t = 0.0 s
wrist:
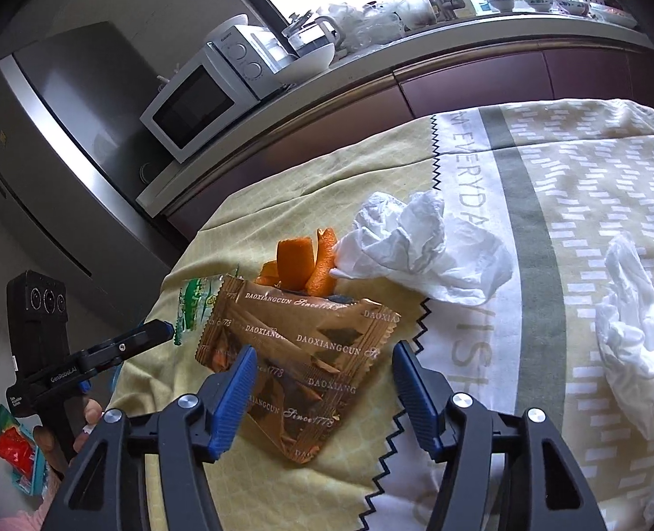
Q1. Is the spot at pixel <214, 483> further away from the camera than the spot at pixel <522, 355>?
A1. yes

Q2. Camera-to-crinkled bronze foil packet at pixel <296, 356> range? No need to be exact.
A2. about 12 cm

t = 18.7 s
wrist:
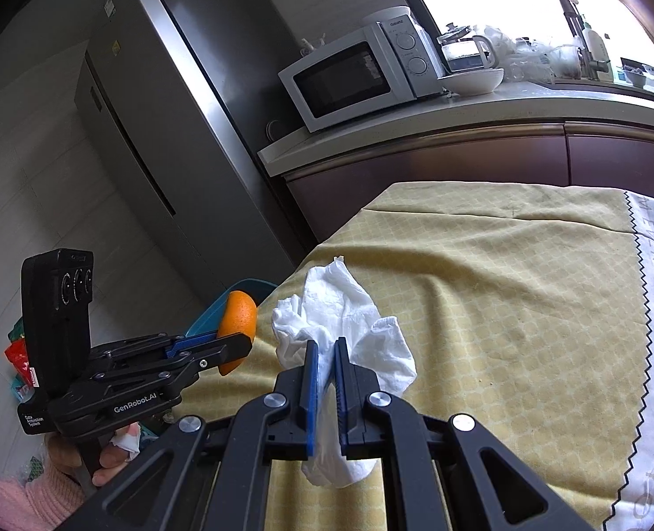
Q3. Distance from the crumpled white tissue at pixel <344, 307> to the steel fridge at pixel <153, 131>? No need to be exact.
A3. about 93 cm

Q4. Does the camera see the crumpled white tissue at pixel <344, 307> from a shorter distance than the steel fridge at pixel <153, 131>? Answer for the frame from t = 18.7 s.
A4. yes

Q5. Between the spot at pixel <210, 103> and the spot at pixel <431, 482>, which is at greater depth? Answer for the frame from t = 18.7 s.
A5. the spot at pixel <210, 103>

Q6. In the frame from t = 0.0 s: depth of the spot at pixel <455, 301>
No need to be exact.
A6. about 11 cm

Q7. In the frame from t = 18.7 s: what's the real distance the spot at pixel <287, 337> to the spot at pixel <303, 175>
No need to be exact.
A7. about 63 cm

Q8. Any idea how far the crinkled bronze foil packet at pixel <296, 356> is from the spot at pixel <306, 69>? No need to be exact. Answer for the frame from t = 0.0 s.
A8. about 65 cm

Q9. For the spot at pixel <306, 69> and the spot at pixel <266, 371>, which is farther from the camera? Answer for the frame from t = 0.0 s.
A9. the spot at pixel <306, 69>

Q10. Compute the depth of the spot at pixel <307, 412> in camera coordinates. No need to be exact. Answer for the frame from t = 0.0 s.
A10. about 11 cm

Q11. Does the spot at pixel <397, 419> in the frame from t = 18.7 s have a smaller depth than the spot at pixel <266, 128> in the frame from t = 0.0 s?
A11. yes

